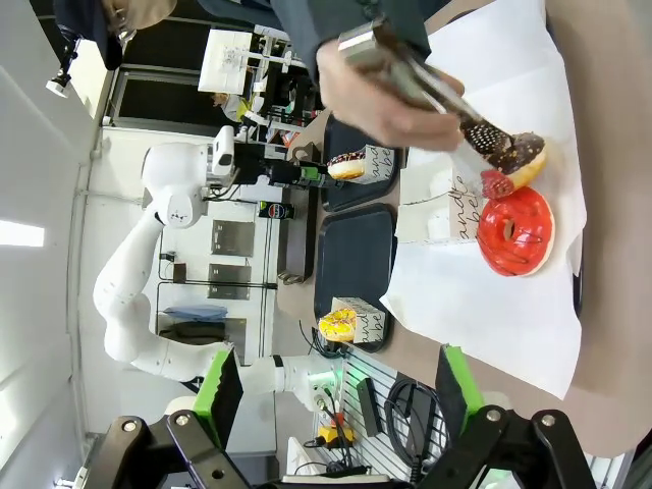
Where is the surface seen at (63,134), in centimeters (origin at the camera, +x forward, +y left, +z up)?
(251.8, 218.9, 103.2)

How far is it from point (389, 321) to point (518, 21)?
471 millimetres

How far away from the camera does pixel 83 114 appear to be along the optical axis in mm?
2778

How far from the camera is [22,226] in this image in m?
2.113

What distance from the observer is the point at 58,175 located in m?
2.554

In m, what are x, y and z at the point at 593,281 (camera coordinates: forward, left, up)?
(0.265, -0.240, -0.022)

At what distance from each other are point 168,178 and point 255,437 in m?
3.488

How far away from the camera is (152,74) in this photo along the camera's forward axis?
10.674 ft

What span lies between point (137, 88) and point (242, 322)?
2619mm

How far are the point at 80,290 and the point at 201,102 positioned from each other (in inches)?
87.74

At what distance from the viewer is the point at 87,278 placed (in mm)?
3136

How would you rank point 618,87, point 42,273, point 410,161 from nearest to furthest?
1. point 618,87
2. point 410,161
3. point 42,273

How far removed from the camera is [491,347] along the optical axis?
0.366m

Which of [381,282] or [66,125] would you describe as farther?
[66,125]

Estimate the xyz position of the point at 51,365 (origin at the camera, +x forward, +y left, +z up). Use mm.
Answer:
(2524, 2328, -944)

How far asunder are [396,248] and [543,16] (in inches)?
15.51

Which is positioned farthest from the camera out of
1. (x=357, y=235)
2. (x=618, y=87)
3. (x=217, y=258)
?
(x=217, y=258)

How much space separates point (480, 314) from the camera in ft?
1.278

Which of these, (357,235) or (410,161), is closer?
(410,161)

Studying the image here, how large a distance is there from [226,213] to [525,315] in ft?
10.769

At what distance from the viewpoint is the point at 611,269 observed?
0.247 m

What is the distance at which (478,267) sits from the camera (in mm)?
400
